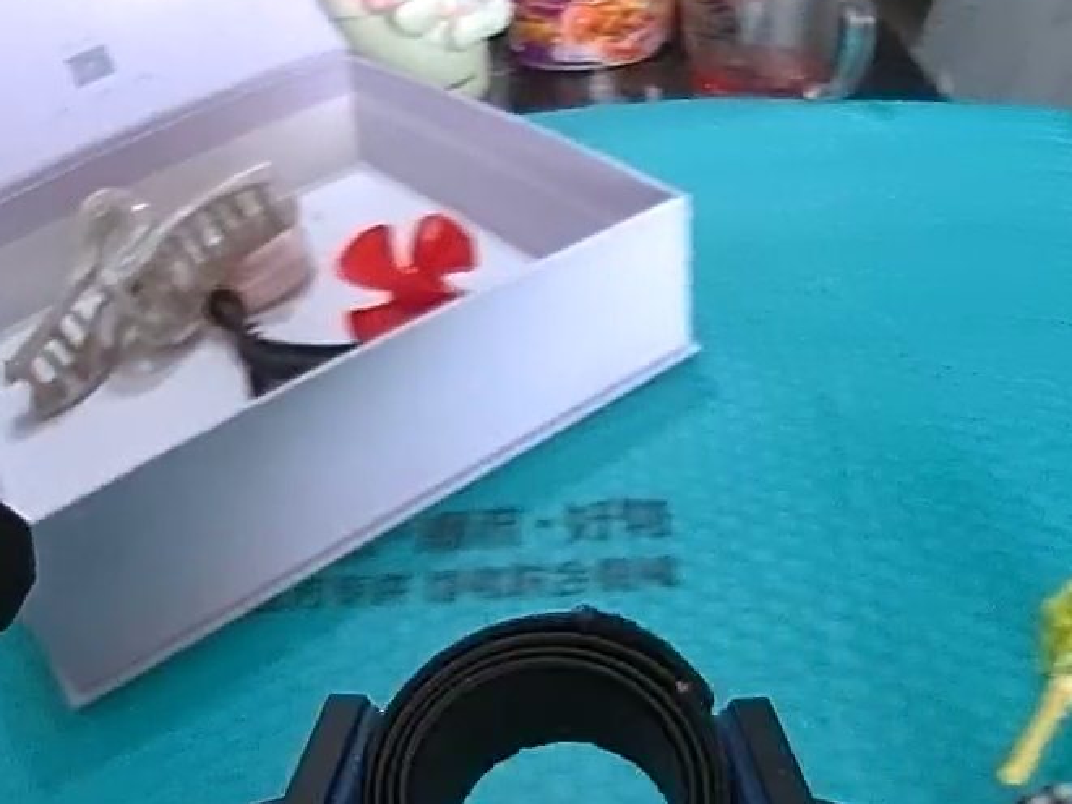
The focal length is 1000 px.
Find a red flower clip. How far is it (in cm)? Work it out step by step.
Pixel: (440, 248)
Edges: (362, 287), (471, 233)
Span in the image = √((471 − 362)² + (287 − 233)²) = 122 px
Real span ≈ 4.0 cm
Depth = focal length × real span / span in the image = 1000 × 4.0 / 122 = 32.8 cm
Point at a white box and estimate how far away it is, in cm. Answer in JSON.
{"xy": [52, 0], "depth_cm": 38.7}
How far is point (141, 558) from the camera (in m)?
0.23
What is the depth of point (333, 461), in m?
0.26
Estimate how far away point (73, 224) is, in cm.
38.2
